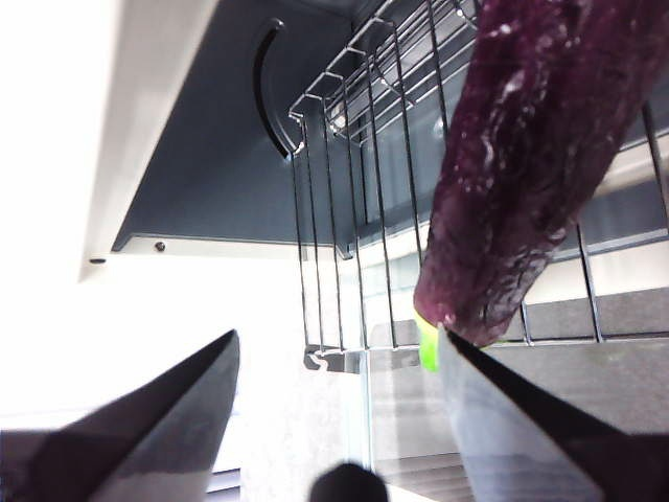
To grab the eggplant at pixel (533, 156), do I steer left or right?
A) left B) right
B) right
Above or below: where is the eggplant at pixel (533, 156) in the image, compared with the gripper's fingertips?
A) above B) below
A) above
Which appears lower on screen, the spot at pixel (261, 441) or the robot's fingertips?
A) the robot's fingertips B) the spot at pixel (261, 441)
B) the spot at pixel (261, 441)
